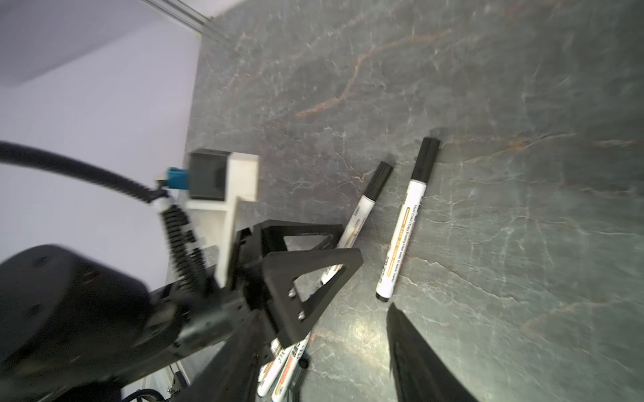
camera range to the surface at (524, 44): 157 mm
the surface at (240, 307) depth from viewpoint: 162 mm
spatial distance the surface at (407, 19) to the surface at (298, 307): 259 mm
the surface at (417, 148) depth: 199 mm
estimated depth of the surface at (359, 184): 234 mm
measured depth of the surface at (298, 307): 177 mm
